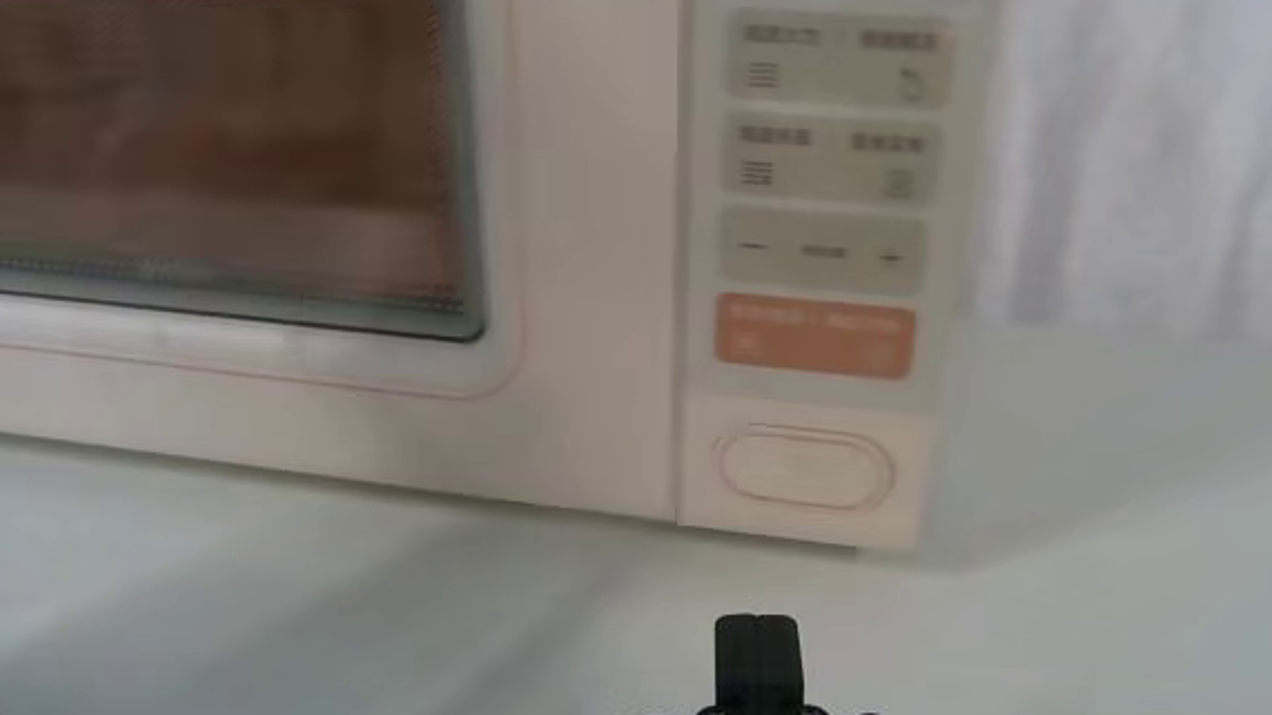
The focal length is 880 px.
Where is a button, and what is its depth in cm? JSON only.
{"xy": [774, 464], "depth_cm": 28.0}
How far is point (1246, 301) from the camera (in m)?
0.555
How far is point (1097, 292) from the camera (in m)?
0.570
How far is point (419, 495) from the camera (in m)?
0.327
